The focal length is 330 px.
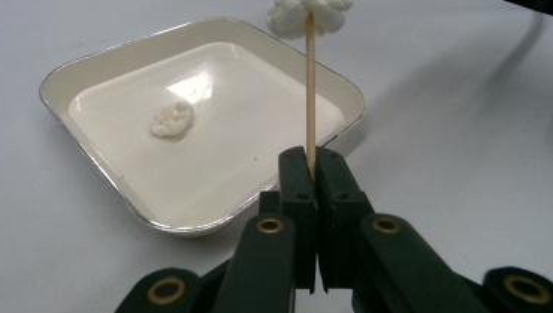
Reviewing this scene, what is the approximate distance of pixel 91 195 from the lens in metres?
0.157

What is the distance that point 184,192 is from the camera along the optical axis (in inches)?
6.35

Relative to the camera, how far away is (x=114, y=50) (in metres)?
0.211

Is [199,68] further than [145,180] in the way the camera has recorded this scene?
Yes

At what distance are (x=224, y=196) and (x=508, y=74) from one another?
266 millimetres

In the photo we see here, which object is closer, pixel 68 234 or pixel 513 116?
pixel 68 234

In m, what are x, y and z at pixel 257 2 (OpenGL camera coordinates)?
(-0.019, 0.156, -0.327)

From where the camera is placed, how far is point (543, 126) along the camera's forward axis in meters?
0.229

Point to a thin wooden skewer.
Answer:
(311, 95)

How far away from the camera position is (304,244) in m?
0.076

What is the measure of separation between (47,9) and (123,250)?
25.2cm

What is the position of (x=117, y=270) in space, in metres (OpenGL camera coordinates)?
(-0.066, -0.047, -0.134)

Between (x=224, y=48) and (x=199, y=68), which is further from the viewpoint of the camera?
(x=224, y=48)

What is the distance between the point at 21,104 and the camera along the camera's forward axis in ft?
0.641

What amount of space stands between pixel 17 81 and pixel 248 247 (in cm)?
22.9

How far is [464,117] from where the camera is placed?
22.9 centimetres

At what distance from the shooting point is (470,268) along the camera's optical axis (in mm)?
150

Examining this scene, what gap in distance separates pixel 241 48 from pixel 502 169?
0.199 metres
